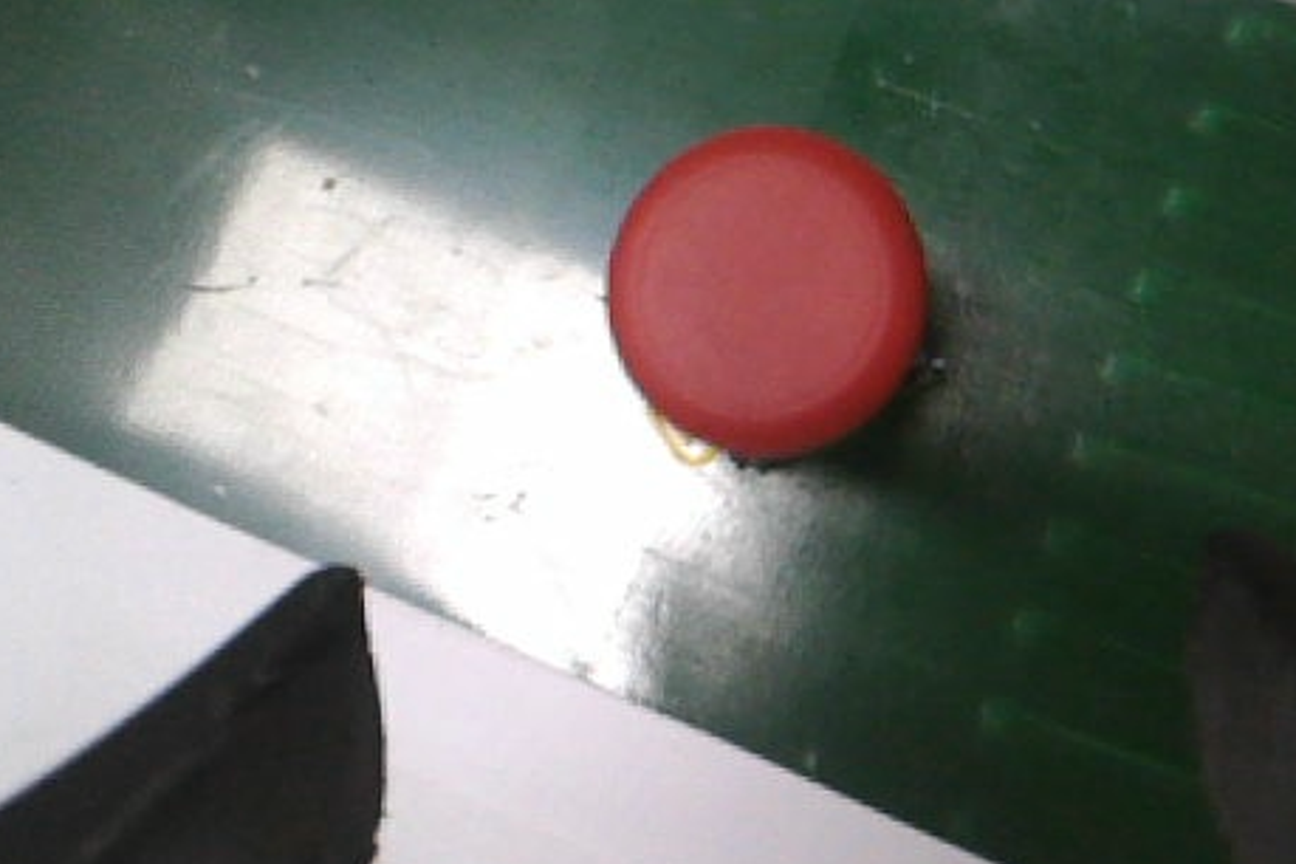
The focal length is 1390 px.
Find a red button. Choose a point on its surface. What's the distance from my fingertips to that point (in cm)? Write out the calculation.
Where the fingertips would meet: at (806, 662), depth ~ 11.7 cm
Red button: at (769, 286), depth ~ 16.2 cm
Forward = object depth - fingertip depth = 16.2 - 11.7 = 4.5 cm
Right of the fingertips ~ -0.3 cm
Down from the fingertips ~ -3.1 cm
Total distance = sqrt(forward**2 + right**2 + down**2) = sqrt(4.5**2 + (-0.3)**2 + (-3.1)**2) = 5.5 cm
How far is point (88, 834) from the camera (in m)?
0.076
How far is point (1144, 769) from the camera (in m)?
0.219
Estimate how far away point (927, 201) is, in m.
0.235
